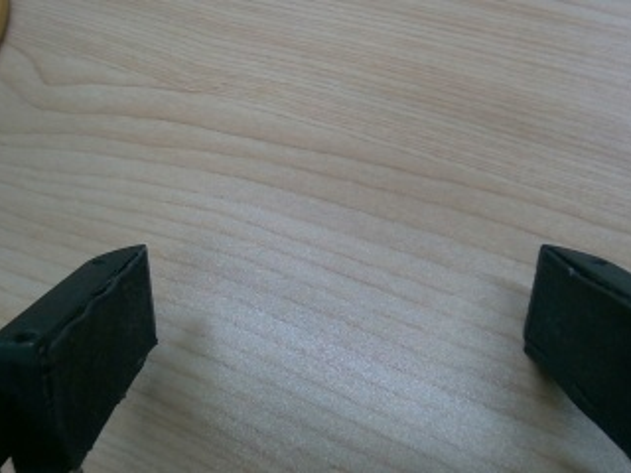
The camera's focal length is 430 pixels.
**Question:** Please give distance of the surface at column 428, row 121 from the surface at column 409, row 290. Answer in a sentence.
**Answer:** A string stretched from the surface at column 428, row 121 to the surface at column 409, row 290 would measure 55 millimetres.

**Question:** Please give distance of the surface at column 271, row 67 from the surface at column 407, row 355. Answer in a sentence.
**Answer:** A string stretched from the surface at column 271, row 67 to the surface at column 407, row 355 would measure 105 millimetres.

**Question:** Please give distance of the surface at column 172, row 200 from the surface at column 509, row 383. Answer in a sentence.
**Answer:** A string stretched from the surface at column 172, row 200 to the surface at column 509, row 383 would measure 100 millimetres.

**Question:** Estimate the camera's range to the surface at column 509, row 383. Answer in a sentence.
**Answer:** The surface at column 509, row 383 lies at roughly 95 millimetres from the camera.

